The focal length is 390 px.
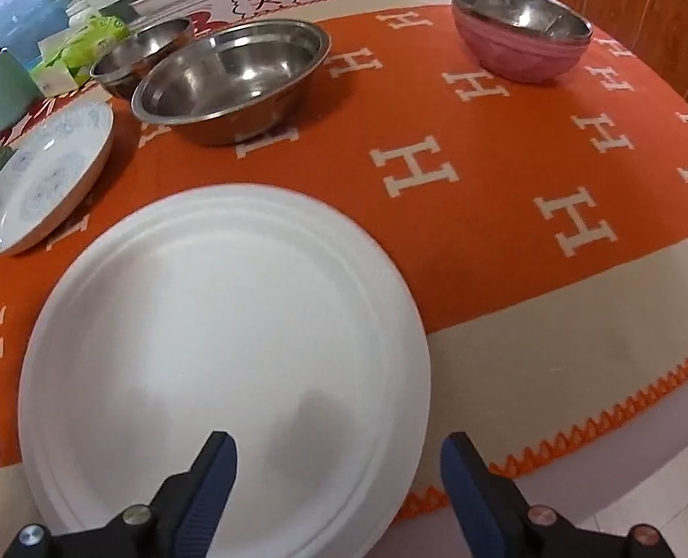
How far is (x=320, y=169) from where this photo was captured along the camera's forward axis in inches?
9.32

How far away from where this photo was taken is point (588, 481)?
0.133 m

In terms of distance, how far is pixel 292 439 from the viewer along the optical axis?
0.155m

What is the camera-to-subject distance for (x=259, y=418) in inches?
6.36

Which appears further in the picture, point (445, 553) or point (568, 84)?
point (568, 84)

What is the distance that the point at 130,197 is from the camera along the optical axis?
250 millimetres

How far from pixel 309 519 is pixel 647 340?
0.640ft

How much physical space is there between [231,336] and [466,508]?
0.447 ft

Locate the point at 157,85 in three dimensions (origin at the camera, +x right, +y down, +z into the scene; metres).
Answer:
(-0.145, -0.161, 0.258)

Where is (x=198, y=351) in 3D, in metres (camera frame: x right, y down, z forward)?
(-0.072, 0.034, 0.181)

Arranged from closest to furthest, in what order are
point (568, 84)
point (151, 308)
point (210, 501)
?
1. point (210, 501)
2. point (151, 308)
3. point (568, 84)

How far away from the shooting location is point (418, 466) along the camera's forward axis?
148mm

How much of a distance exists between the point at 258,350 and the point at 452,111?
21.2 centimetres

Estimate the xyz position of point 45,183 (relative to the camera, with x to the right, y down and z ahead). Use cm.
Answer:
(-27.4, -10.2, 27.6)

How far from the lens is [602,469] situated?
0.135 metres

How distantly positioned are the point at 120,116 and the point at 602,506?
47.4 centimetres

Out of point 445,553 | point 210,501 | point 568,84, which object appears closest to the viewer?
point 210,501

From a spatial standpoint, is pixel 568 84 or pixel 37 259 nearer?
pixel 37 259

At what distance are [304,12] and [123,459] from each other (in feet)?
1.550

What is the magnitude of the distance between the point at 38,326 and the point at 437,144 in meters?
0.276

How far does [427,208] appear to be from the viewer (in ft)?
0.699

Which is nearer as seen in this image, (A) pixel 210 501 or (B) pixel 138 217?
(A) pixel 210 501

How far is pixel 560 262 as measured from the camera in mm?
190
